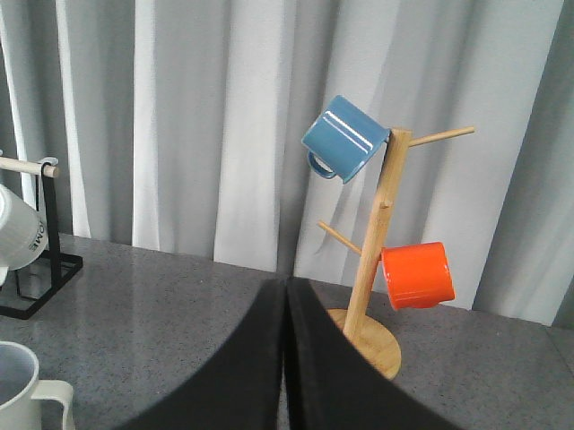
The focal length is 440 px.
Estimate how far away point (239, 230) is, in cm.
69.6
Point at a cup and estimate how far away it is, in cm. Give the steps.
Location: (343, 138)
Endpoints: (314, 121), (366, 161)
Apparent span = sqrt((366 - 314)^2 + (161 - 121)^2) = 66 px
Real span ≈ 6.6 cm
Distance from the camera = focal length * real span / apparent span = 440 * 6.6 / 66 = 44.0 cm
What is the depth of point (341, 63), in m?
0.569
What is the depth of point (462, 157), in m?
0.590
